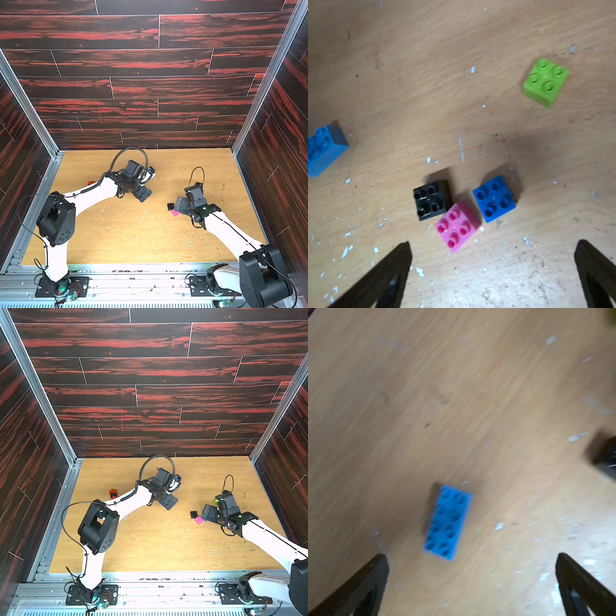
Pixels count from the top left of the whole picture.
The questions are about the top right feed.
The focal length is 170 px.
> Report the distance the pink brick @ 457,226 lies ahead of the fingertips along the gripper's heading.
around 5.5 cm
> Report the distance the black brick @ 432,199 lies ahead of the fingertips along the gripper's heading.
around 7.3 cm
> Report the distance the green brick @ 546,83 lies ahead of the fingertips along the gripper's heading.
around 10.7 cm
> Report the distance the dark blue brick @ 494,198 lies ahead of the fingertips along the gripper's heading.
around 6.3 cm
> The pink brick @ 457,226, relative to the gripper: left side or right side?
left
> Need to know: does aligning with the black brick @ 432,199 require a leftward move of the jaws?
yes
